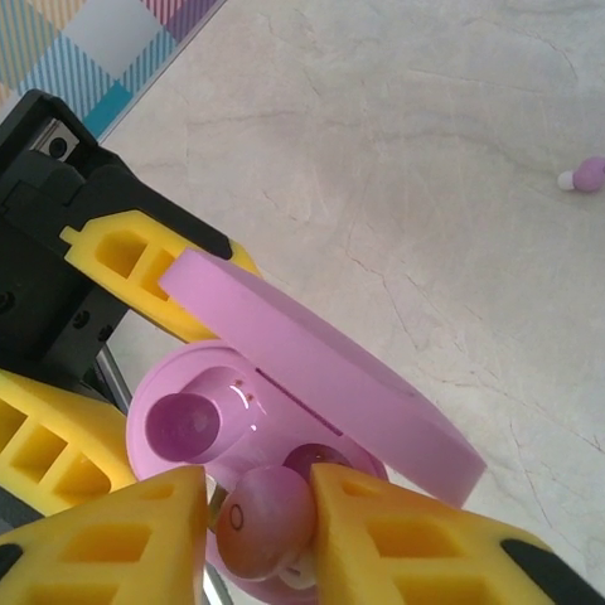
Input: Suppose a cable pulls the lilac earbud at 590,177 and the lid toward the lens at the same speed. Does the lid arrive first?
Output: yes
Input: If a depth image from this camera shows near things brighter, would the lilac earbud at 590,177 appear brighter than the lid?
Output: no
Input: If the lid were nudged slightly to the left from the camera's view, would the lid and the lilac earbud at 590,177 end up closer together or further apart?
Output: further apart
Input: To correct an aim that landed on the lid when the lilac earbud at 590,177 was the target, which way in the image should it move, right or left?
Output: right
